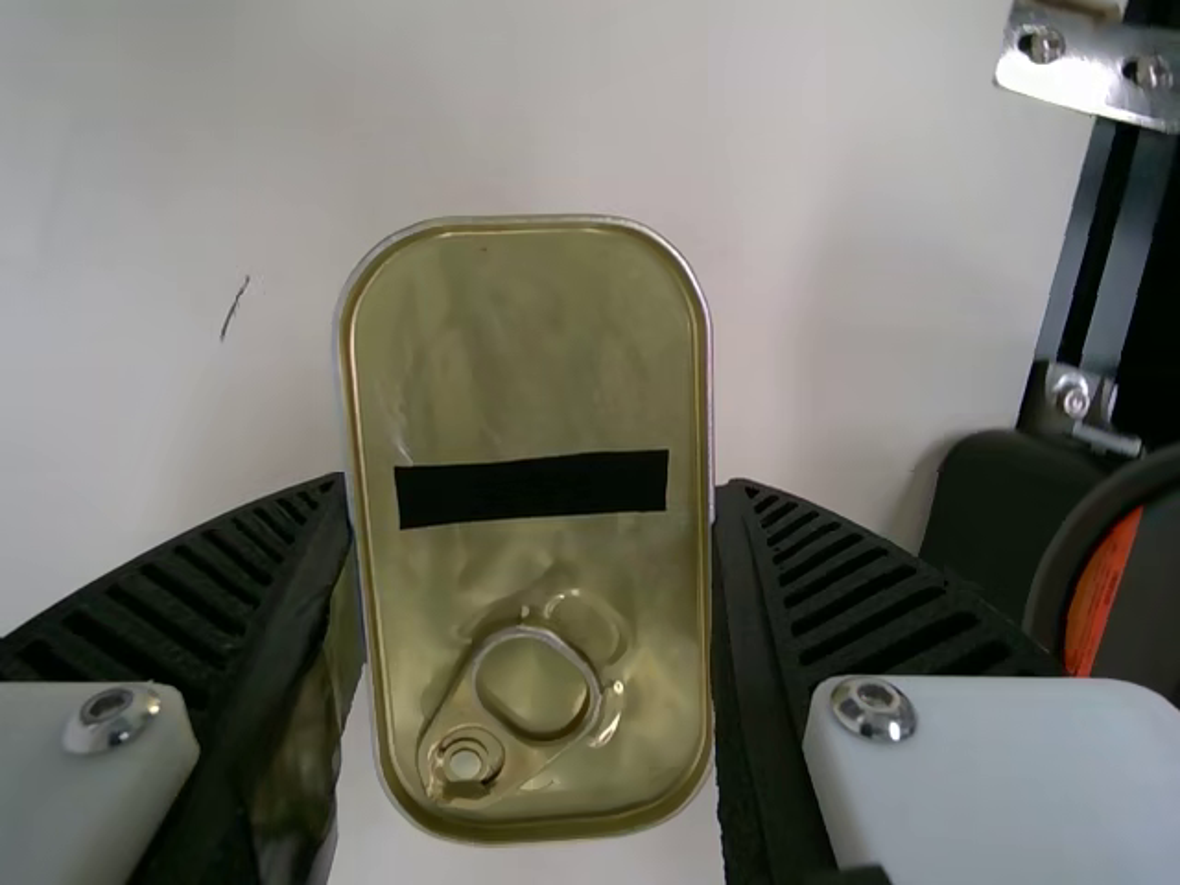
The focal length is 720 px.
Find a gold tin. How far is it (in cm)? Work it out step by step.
Location: (535, 406)
Edge pixels: (358, 535), (709, 523)
Size in pixels = √((709 − 358)² + (535 − 523)²) = 351 px
Physical size ≈ 5.6 cm
Distance from the camera = focal length × physical size ÷ size in pixels = 720 × 5.6 ÷ 351 = 11.5 cm
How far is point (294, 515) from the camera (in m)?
0.113
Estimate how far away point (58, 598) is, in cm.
24.7
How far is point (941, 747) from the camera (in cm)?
6.3
